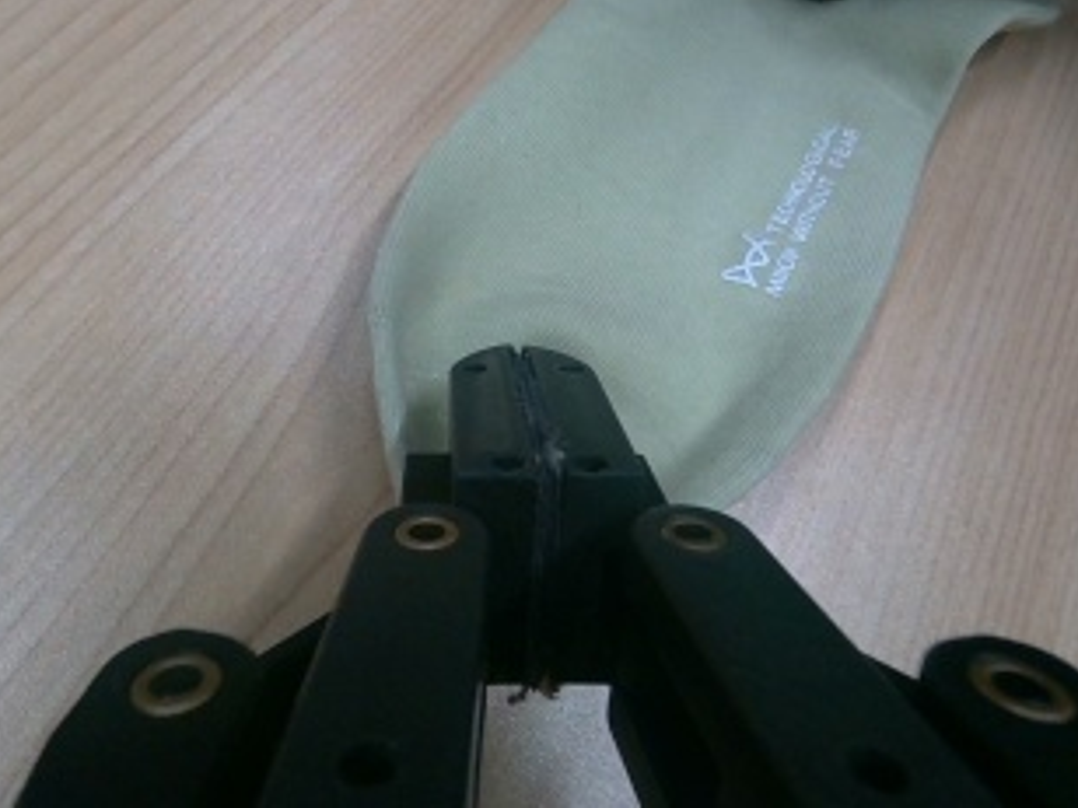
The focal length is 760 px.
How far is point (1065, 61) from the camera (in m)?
0.17
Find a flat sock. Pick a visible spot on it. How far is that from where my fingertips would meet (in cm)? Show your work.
Where the fingertips would meet: pixel (509, 439), depth ≈ 11.4 cm
Flat sock: pixel (684, 197), depth ≈ 12.5 cm
Ahead = object depth - fingertip depth = 12.5 - 11.4 = 1.1 cm
Right of the fingertips ≈ 3.0 cm
Down from the fingertips ≈ -3.9 cm
Distance = √(ahead² + right² + down²) = √(1.1² + 3.0² + (-3.9)²) = 5.0 cm
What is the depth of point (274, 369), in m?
0.12
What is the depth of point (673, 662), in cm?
6.0
